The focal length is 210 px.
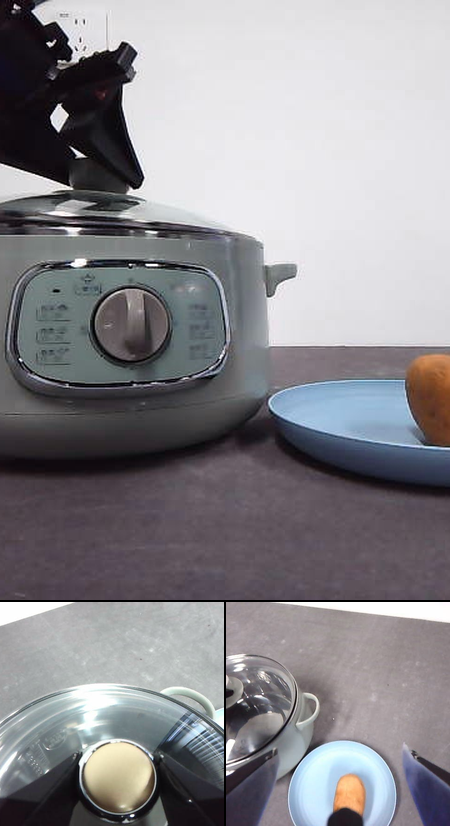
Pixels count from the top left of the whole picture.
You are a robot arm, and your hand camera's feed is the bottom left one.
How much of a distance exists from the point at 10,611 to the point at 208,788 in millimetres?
601

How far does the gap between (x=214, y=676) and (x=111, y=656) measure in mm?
220

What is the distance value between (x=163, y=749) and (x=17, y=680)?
34.3 centimetres

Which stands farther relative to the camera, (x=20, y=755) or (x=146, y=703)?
(x=146, y=703)

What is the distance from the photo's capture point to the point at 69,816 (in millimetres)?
104

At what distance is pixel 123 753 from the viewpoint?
10.7cm

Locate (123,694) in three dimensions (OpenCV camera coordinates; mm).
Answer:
(11, -18, 198)

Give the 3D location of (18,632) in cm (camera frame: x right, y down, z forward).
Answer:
(-22.5, -19.6, 51.8)

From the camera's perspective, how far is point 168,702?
7.83 inches

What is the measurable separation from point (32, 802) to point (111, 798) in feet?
0.122

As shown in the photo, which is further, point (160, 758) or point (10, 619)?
point (10, 619)

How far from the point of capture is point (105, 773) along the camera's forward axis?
102mm

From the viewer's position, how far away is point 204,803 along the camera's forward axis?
69 mm

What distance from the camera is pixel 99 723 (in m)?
0.197

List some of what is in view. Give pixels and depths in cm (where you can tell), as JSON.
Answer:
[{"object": "knob", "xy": [118, 775], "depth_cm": 10.1}, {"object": "glass lid", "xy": [105, 719]}]

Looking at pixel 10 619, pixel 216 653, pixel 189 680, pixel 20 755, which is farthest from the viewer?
pixel 10 619

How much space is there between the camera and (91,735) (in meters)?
0.195

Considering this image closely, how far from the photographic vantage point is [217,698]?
0.401m
